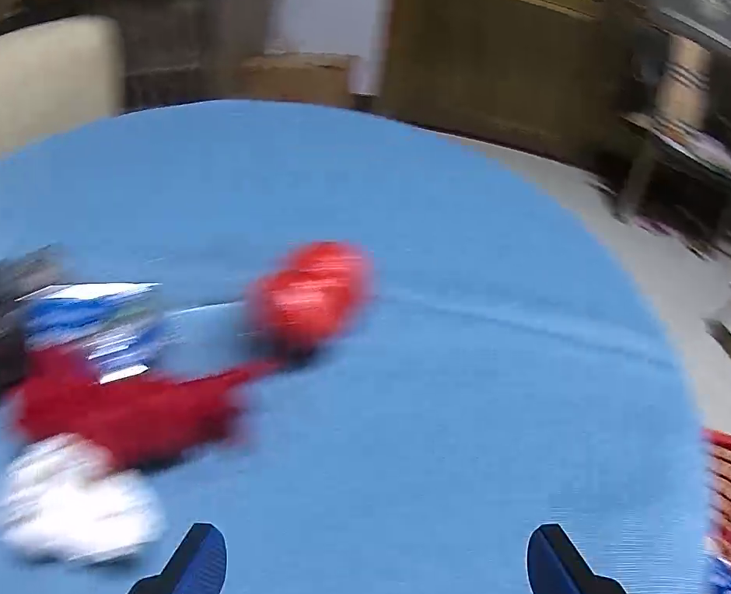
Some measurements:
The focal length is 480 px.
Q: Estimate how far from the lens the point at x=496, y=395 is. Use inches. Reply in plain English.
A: Estimated at 10.1 inches.
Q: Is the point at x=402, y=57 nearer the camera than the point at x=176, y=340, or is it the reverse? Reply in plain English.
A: The point at x=176, y=340 is nearer the lens.
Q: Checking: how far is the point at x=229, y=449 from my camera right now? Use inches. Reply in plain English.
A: Around 8.3 inches.
